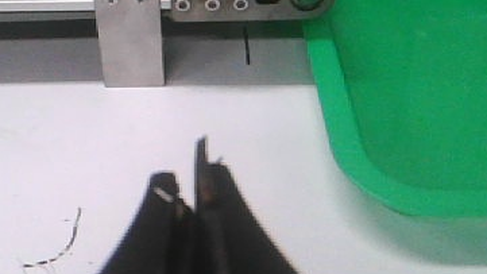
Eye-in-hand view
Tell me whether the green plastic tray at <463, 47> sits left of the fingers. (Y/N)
N.
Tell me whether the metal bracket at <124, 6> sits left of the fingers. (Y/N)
Y.
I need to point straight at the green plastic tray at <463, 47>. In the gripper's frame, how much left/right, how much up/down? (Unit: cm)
Move 15.8cm right and 6.9cm down.
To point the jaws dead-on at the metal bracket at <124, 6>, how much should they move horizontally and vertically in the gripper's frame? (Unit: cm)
It's 3.2cm left and 3.1cm down.
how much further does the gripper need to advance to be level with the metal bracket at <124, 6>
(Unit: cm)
22.0cm forward.
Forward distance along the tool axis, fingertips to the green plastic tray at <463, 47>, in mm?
Around 261mm forward.
